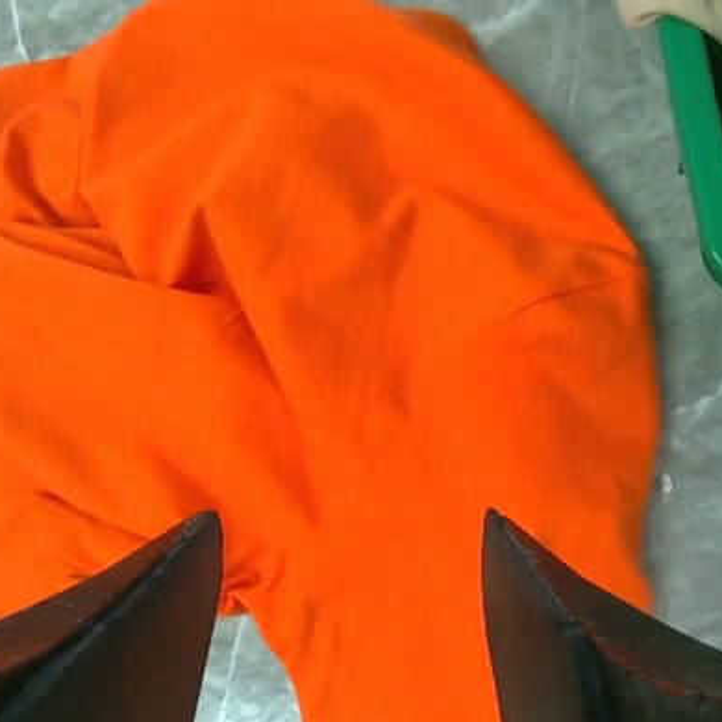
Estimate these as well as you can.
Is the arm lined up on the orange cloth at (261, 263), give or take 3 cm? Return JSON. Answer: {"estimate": false}
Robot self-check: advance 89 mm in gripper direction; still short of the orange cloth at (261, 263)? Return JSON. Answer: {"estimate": true}
